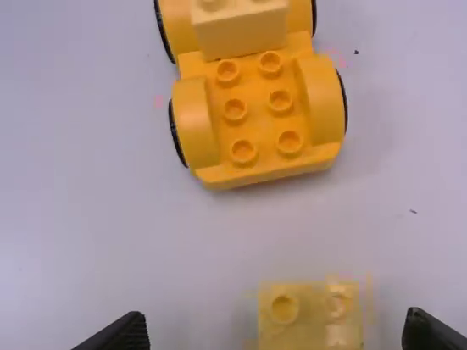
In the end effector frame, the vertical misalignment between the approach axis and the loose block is 4 millimetres down.
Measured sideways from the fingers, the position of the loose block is 11 millimetres right.
